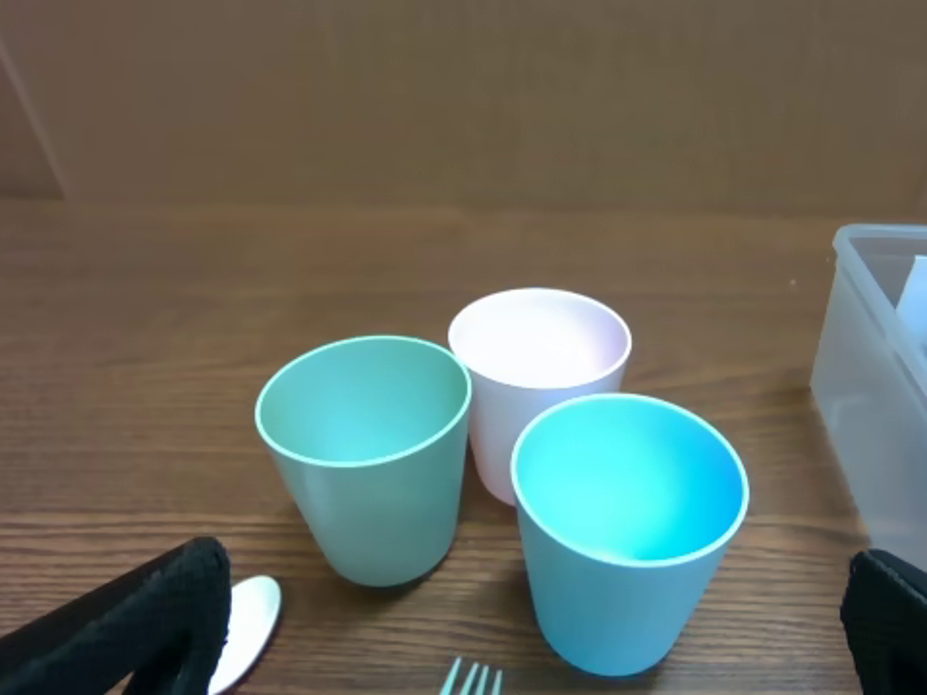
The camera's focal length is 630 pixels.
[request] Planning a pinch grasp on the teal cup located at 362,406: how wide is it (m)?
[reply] 0.068 meters
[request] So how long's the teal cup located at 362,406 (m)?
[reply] 0.099 meters
